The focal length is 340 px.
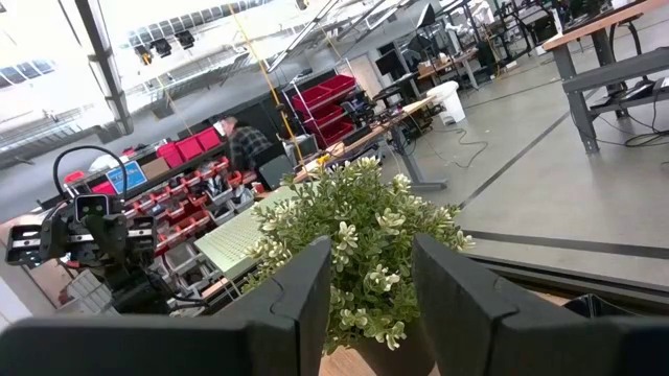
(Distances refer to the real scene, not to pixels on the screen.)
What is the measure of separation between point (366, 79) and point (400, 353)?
4672 mm

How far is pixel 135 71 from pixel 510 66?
497.9cm

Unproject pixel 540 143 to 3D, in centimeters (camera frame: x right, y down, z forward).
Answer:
(176.4, -39.4, 288.0)

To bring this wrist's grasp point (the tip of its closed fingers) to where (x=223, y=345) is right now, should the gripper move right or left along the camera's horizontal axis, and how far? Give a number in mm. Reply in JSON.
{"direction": "left", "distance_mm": 22}

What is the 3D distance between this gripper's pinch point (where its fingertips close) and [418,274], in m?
0.019

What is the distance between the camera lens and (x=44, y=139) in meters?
3.395

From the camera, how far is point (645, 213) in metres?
1.566

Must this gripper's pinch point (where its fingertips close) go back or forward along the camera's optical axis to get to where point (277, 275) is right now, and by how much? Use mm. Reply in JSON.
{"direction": "back", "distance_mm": 34}

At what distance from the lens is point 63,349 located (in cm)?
3.5

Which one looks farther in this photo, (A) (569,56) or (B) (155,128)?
(B) (155,128)

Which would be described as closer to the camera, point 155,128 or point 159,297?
point 159,297

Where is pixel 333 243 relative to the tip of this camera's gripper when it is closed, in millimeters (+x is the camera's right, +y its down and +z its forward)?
(-11, 23, 150)

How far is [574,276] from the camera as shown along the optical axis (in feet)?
1.077

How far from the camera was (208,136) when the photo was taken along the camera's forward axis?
7.217 ft

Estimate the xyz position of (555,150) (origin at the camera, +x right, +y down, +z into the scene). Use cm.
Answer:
(172.8, -30.3, 263.1)

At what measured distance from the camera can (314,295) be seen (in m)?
0.072

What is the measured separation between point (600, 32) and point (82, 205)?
9.319 ft

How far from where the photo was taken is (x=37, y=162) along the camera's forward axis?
359.3 centimetres

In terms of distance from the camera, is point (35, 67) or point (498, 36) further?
point (498, 36)

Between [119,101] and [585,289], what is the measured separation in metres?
4.081

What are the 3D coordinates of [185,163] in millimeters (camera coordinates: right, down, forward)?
(-937, -163, 2112)

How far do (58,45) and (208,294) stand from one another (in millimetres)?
3185

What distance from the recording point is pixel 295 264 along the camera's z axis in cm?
8.1

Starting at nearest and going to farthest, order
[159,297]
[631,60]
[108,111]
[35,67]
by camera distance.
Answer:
[159,297], [631,60], [35,67], [108,111]

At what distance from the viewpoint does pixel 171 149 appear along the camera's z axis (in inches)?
82.90

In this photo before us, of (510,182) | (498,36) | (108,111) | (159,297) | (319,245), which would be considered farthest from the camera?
(498,36)

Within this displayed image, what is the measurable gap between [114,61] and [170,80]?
1.097 metres
